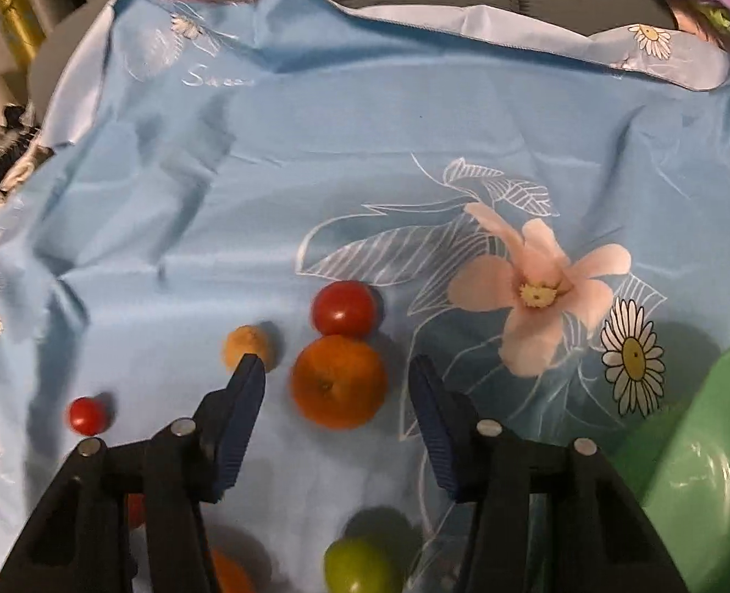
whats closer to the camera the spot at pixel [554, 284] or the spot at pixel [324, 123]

spot at pixel [554, 284]

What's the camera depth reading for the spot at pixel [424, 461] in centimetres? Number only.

14.5

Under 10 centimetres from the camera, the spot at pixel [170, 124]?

No.

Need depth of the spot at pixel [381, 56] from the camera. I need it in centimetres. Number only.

31.0

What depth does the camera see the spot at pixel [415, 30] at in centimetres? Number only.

27.9

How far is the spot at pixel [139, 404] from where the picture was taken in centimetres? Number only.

16.3

